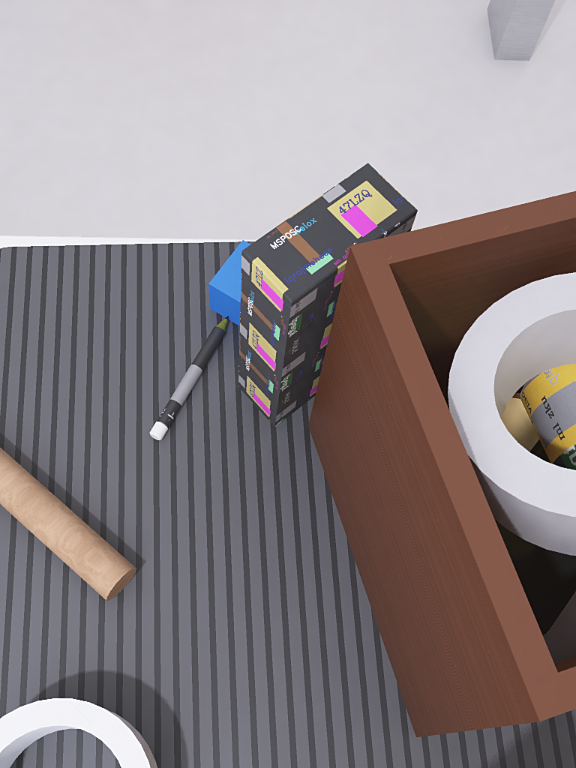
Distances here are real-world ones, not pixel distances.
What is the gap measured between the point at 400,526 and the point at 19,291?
13.00 inches

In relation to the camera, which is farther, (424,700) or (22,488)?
(22,488)

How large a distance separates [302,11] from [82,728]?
5.384 feet

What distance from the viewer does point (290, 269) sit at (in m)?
0.426

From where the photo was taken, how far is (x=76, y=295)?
23.85 inches

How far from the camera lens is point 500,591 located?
1.055ft

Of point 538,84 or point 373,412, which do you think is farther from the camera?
point 538,84

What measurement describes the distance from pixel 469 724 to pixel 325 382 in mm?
194

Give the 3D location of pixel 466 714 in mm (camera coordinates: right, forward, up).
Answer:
(80, 391, -147)

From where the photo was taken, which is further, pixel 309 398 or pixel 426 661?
pixel 309 398

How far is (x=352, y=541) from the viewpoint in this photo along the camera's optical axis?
0.538 m

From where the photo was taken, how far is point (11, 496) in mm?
523

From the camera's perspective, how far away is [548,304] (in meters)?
0.383

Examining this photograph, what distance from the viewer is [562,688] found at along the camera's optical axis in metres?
0.309

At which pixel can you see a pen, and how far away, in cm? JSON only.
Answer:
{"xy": [188, 381], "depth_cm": 57.6}

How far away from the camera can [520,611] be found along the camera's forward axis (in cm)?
31.9

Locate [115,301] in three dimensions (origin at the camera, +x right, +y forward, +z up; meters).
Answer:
(-0.119, 0.605, 0.057)

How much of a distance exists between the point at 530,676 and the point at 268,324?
226 millimetres
